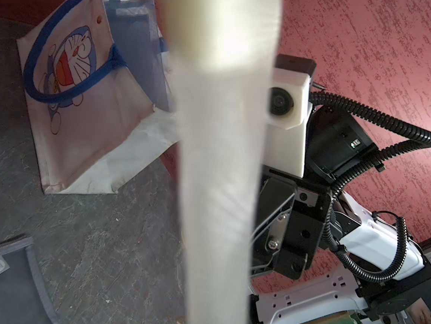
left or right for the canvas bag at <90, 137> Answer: left
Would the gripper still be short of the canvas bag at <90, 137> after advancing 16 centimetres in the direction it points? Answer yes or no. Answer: yes
